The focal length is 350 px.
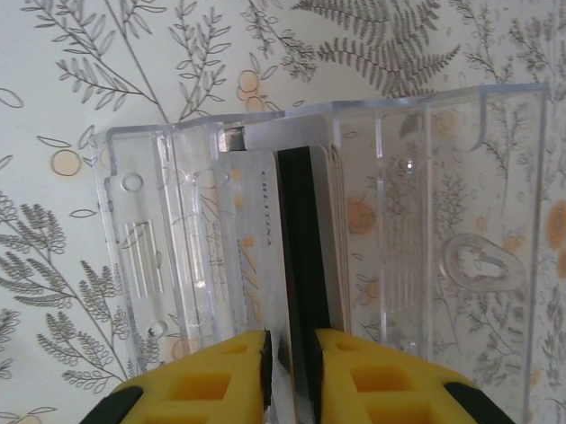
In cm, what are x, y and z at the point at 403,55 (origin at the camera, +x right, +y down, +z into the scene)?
(6.5, -8.4, 18.6)

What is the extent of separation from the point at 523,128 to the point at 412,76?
11.4cm

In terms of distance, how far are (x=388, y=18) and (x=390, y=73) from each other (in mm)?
27

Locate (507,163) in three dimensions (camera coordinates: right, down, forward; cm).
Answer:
(15.8, -3.4, 24.2)

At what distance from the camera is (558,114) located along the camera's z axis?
0.263 m

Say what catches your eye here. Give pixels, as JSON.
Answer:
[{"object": "clear plastic box", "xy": [407, 175]}]

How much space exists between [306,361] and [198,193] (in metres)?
0.085

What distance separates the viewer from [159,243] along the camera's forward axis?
143 millimetres

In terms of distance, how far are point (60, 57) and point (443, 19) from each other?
0.630 ft

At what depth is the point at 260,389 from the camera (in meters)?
0.071

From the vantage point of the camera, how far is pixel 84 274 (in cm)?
13.2

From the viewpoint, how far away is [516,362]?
285mm

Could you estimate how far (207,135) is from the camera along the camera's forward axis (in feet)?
0.475

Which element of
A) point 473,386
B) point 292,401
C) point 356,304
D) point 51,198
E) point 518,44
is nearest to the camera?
point 473,386

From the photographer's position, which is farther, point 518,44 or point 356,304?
point 518,44

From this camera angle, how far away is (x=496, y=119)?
0.229 meters

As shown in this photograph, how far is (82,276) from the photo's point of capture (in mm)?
132

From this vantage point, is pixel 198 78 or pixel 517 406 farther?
pixel 517 406
